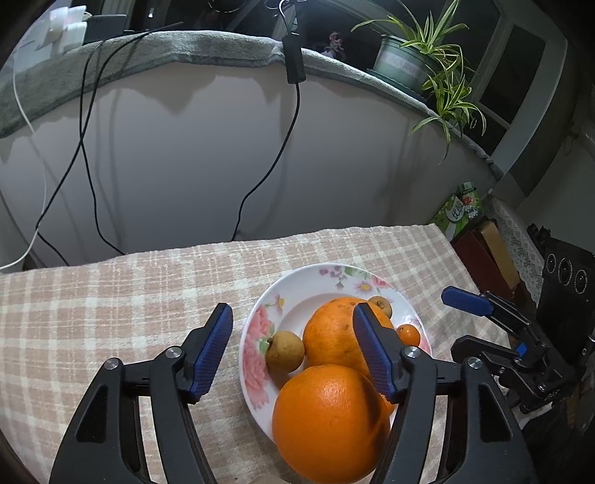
Prompt: Distance of the point at x=256, y=217 from the lens? Answer in inches. A rough figure will do.
Response: about 17 inches

Prompt: Estimate how far the point at x=256, y=217 lies from the point at x=133, y=307 in the physical scene. Answer in inches. A rough figure will do.
Response: about 12 inches

Prompt: Camera-to-point at x=299, y=176 range? Answer in inches. A rough figure will do.
Response: about 16 inches

Prompt: Verify: the point at x=431, y=149 has smaller depth from the camera than the point at x=369, y=210.
Response: yes

